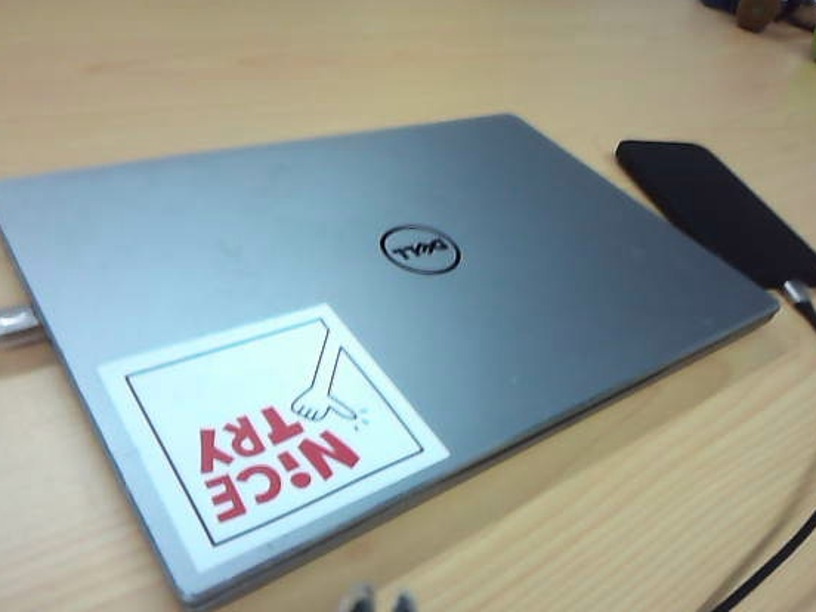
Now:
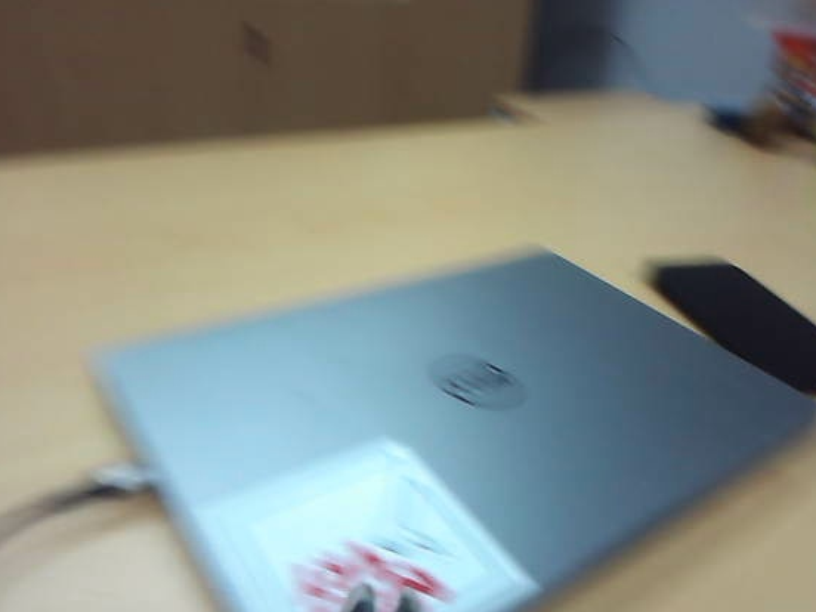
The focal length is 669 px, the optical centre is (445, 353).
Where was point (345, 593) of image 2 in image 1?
[253, 459]
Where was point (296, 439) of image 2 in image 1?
[212, 295]
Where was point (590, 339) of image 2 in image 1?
[546, 214]
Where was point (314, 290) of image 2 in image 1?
[249, 136]
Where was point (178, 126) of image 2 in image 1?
out of view
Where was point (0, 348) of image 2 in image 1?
out of view
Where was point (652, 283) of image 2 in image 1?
[619, 160]
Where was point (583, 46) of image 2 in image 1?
out of view
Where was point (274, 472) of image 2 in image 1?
[184, 328]
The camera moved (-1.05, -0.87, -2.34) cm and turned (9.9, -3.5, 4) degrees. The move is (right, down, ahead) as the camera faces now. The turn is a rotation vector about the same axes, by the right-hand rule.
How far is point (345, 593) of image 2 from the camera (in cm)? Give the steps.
In image 1: (253, 459)
Lens distortion: small
Without the rotation = (253, 459) rotated by (-9.9, 3.5, -4) degrees = (301, 592)
Disparity in x = 301 − 345 = -44 px
Pixels from centre = 301 − 445 = -144 px
Depth = (focal length × move right − pixels from centre × move ahead) ÷ disparity = (669 × (-1.05) − (-144) × (-2.34)) ÷ (-44) = (-702.45 − 336.96) ÷ (-44) = -1039.41 ÷ (-44) = 23.6 cm
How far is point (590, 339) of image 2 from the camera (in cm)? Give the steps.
In image 1: (546, 214)
Lens distortion: small
Without the rotation = (546, 214) rotated by (-9.9, 3.5, -4) degrees = (580, 323)
Disparity in y = 323 − 339 = -16 px
Pixels from centre = 323 − 353 = -30 px
Depth = (focal length × move down − pixels from centre × move ahead) ÷ disparity = (669 × (-0.87) − (-30) × (-2.34)) ÷ (-16) = (-582.03 − 70.2) ÷ (-16) = -652.23 ÷ (-16) = 40.8 cm
